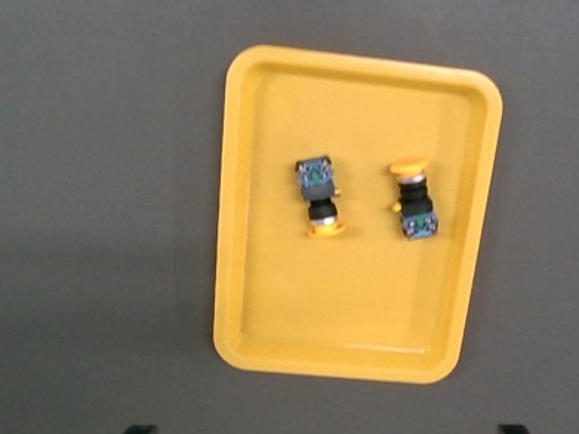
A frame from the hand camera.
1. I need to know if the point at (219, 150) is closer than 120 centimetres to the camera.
Yep
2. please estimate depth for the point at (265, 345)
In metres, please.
0.635 metres
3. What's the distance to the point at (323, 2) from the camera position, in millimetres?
559 millimetres
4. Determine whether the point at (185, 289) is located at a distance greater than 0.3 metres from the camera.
Yep
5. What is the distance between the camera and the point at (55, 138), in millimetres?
609 millimetres
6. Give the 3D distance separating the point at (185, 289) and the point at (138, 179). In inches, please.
5.0 inches
